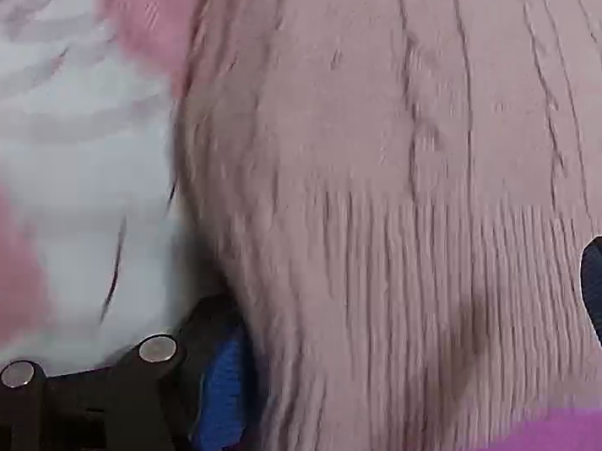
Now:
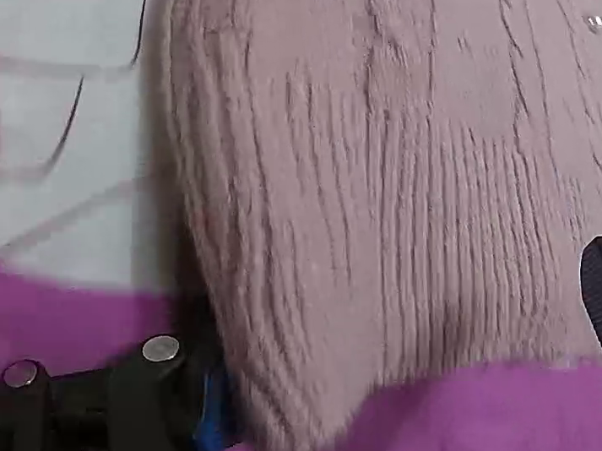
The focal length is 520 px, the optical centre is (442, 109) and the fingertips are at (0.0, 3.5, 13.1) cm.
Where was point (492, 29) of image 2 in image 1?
[526, 79]
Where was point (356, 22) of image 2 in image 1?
[392, 112]
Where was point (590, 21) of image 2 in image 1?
out of view
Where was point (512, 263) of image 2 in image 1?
[550, 328]
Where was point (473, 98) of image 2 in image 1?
[511, 166]
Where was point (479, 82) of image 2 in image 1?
[516, 145]
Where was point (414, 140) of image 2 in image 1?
[456, 234]
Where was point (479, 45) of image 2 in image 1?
[514, 102]
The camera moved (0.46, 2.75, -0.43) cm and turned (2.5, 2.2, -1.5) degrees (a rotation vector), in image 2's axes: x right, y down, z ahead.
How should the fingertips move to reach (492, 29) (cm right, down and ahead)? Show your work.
Match in image 1: (526, 79)
Lens distortion: small
Corrected for the turn = (526, 79) rotated by (-2.5, -2.2, 1.5) degrees = (506, 104)
Shift in y = 104 - 29 = 75 px
Pixels from centre = 104 - 109 = -5 px
Depth = (focal length * move down - pixels from centre * move ahead) / shift = (520 * 2.75 - (-5) * (-0.43)) / 75 = (1430 - 2.15) / 75 = 1427.85 / 75 = 19.0 cm
Right of the camera = (x - centre x) * depth / focal length = (492 - 442) * 19.0 / 520 = 1.8 cm
Down from the camera = (y - centre y) * depth / focal length = (29 - 109) * 19.0 / 520 = -2.9 cm
Offset = (right, down, depth) - fingertips = (1.8, -2.9, 19.0) - (0.0, 3.5, 13.1) = (1.8, -6.4, 5.9) cm
If I closed now, would that point be between the fingertips? no
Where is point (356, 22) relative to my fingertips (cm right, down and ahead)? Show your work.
Match in image 1: (392, 112)
Lens distortion: small
Corrected for the turn = (392, 112) rotated by (-2.5, -2.2, 1.5) degrees = (371, 133)
Shift in y = 133 - 22 = 111 px
Pixels from centre = 133 - 109 = 24 px
Depth = (focal length * move down - pixels from centre * move ahead) / shift = (520 * 2.75 - 24 * (-0.43)) / 111 = (1430 - (-10.32)) / 111 = 1440.32 / 111 = 13.0 cm
Right of the camera = (x - centre x) * depth / focal length = (356 - 442) * 13.0 / 520 = -2.1 cm
Down from the camera = (y - centre y) * depth / focal length = (22 - 109) * 13.0 / 520 = -2.2 cm
Offset = (right, down, depth) - fingertips = (-2.1, -2.2, 13.0) - (0.0, 3.5, 13.1) = (-2.1, -5.7, -0.1) cm
If I closed now, would that point be between the fingertips? no
